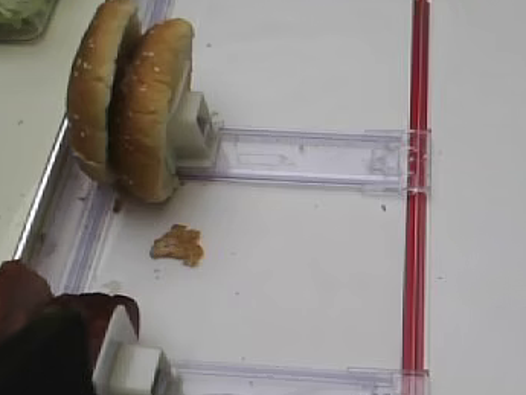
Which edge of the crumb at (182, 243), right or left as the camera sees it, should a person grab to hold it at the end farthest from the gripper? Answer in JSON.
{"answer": "left"}
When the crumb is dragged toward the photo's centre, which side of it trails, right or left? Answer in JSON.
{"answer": "left"}
